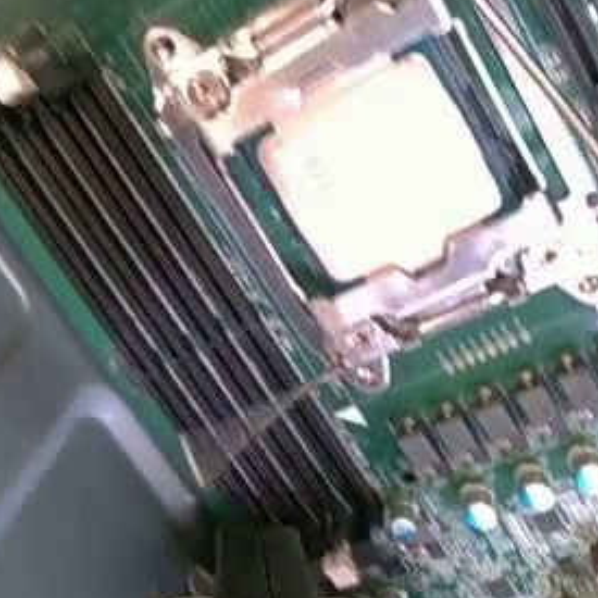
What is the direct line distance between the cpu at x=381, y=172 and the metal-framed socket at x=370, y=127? 0.4 inches
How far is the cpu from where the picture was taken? 7.4 inches
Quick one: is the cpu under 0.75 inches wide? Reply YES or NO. NO
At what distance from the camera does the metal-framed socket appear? 7.2 inches
